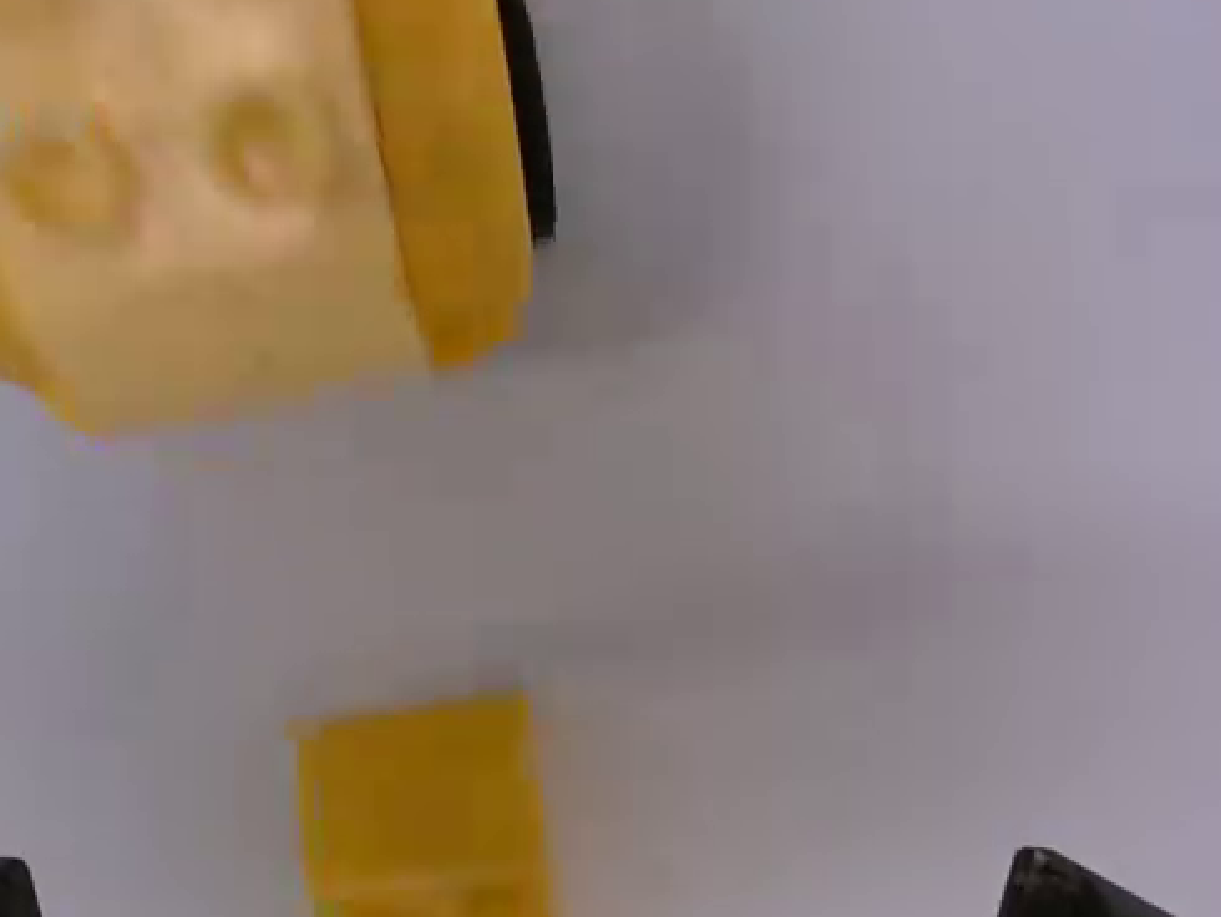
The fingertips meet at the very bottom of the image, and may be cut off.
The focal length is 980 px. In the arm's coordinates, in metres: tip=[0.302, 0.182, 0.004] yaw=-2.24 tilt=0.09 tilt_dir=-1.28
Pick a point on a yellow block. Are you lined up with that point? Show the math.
Yellow block: pixel (439, 890)
Spot straight below the gripper: (506, 690)
Offset right in the picture ≈ -0.010 m
Offset up in the picture ≈ -0.015 m
Picture right, in the arm's axes = (cos(yaw), sin(yaw)) = (cos(-2.24), sin(-2.24)) = (-0.620, -0.784)
Picture up, in the arm's axes = (-sin(yaw), cos(yaw)) = (0.784, -0.620)
Move = offset right · picture right + offset up · picture up = -0.010 · (-0.620, -0.784) + (-0.015) · (0.784, -0.620) = (-0.006, 0.017) m
Target = tip + move = (0.302, 0.182) + (-0.006, 0.017) = (0.296, 0.199) m
Distance to move = √((-0.006)² + 0.017²) = 0.018 m
Lined up (within 0.02 m)? 0.018 < 0.02, so yes
